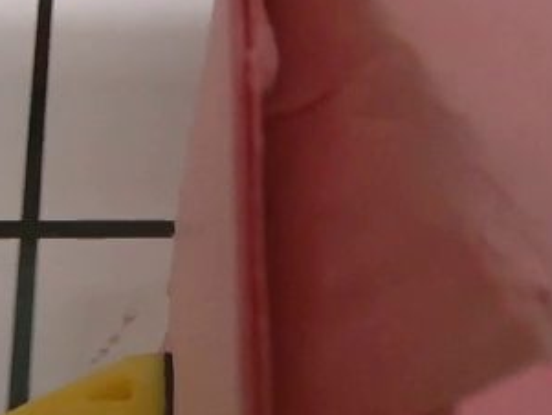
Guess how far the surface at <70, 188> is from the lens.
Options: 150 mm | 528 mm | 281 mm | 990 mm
150 mm

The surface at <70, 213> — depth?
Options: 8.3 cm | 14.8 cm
14.8 cm

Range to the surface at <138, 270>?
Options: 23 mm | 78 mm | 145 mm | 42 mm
145 mm

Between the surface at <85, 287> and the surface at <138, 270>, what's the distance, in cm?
1.1 cm

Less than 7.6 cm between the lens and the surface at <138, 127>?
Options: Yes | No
No

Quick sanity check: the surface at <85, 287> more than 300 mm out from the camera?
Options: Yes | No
No

